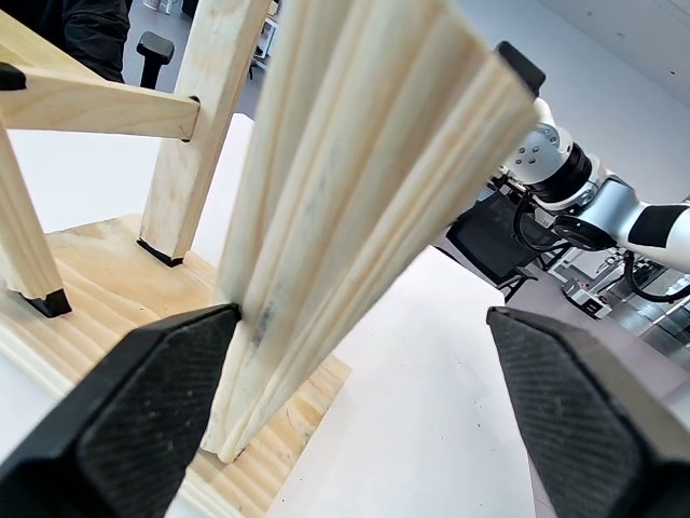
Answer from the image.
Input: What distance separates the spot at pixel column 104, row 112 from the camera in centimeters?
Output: 16.6 centimetres.
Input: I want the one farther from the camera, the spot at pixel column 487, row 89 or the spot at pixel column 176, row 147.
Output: The spot at pixel column 176, row 147 is further.
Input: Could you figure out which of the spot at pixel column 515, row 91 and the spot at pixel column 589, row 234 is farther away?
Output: The spot at pixel column 589, row 234 is farther.
